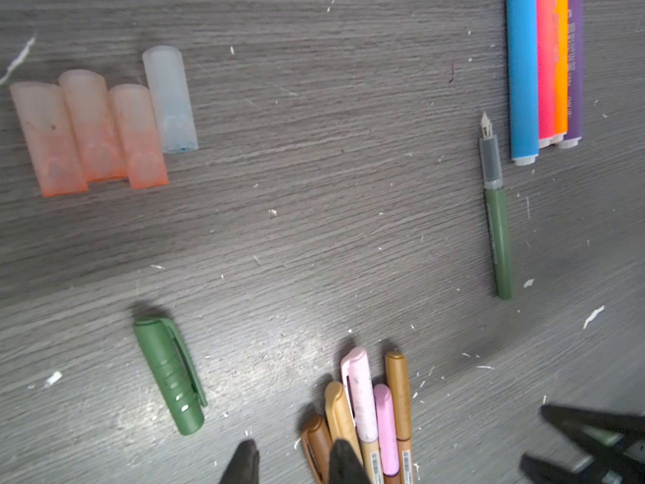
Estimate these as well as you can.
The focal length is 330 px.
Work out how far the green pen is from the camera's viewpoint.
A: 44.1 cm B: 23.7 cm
B
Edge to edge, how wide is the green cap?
1.8 cm.
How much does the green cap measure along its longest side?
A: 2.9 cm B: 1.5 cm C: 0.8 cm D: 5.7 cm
D
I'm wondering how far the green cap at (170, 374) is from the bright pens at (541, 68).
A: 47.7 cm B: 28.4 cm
B
